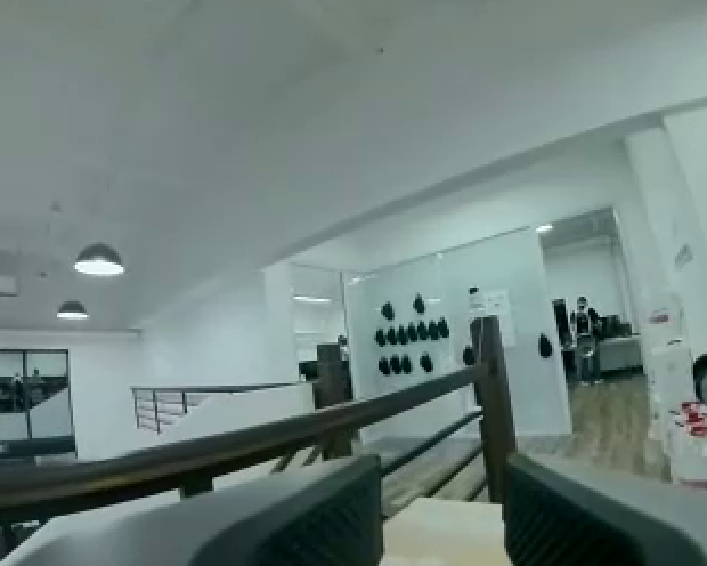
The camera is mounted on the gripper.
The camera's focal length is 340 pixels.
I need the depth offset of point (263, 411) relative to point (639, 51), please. 1.2 m behind.
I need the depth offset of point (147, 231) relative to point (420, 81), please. 2.4 m behind.
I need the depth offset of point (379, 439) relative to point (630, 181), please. 1.4 m behind.
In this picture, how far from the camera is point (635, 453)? It's roughly 2.0 m from the lens.
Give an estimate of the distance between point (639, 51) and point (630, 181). Straight line: 1.9 m.
